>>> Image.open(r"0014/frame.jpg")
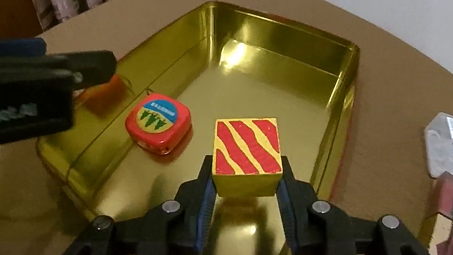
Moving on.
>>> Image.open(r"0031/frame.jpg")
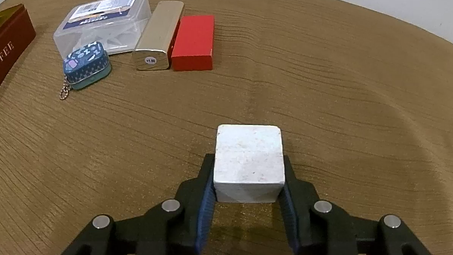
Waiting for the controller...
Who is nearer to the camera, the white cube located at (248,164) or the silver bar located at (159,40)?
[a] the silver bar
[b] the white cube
[b] the white cube
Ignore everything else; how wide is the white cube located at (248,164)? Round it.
3 cm
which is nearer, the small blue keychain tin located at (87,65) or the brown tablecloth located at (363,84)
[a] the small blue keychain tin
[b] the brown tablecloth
[a] the small blue keychain tin
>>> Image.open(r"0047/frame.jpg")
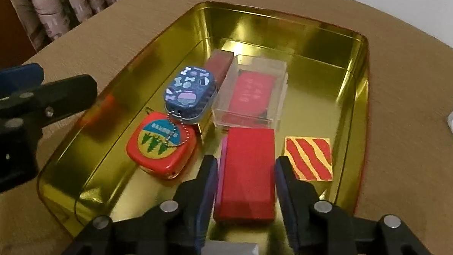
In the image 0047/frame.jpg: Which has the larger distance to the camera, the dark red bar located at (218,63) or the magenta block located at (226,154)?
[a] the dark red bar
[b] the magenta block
[a] the dark red bar
